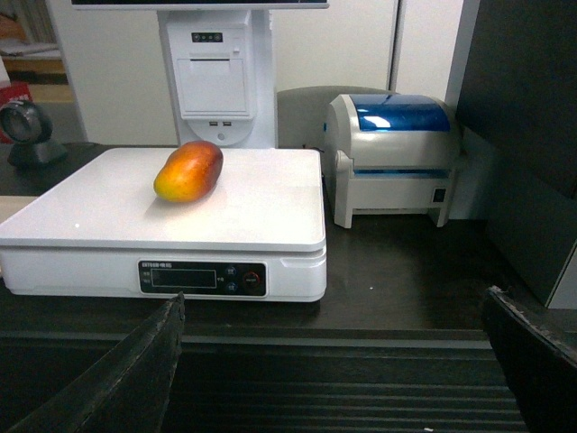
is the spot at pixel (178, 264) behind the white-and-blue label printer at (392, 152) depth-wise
no
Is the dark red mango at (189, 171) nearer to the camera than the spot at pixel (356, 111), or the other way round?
Looks like the dark red mango at (189, 171).
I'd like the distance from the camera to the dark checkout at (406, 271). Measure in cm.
I'd say 46.6 cm.
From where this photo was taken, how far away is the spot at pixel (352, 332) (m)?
Roughly 0.382 m.
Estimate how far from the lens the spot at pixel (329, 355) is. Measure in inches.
I'd say 15.8 in.
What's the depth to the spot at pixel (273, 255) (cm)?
36.8 cm or so.
